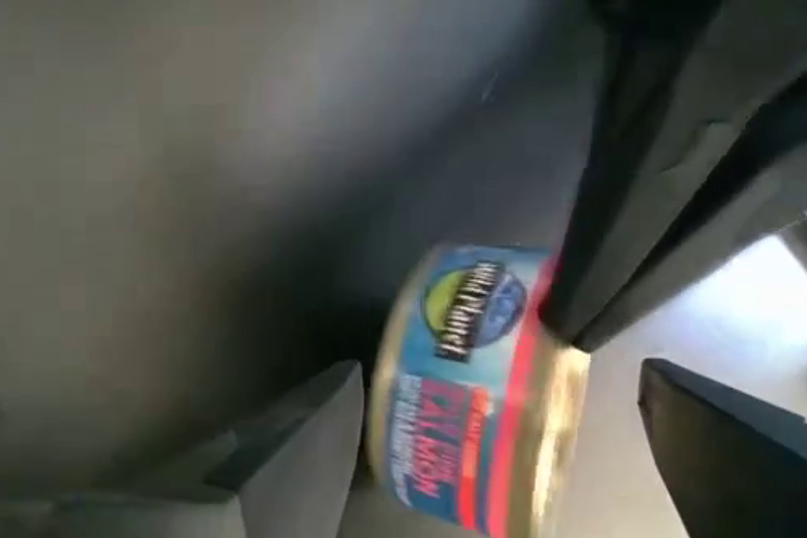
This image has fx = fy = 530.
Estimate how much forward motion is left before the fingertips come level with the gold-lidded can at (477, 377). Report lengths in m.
Roughly 0.008 m ahead of the tips.

